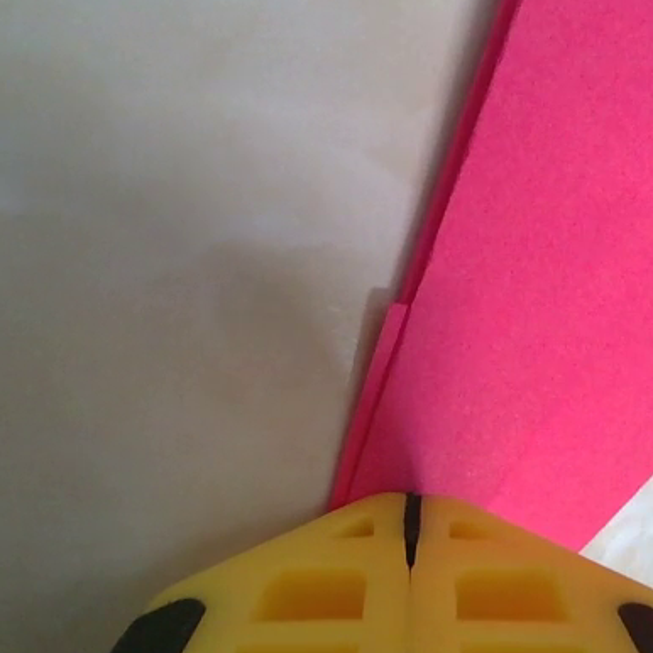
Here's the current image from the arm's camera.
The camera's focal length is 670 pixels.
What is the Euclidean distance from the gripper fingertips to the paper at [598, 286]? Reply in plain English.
Distance from the claw tips to the paper at [598, 286] is estimated at 1.8 inches.

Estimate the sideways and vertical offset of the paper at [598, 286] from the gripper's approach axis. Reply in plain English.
In the tool frame, pointing the fingers straight at the paper at [598, 286] calls for a shift of 1.1 inches to the right and 1.1 inches up.

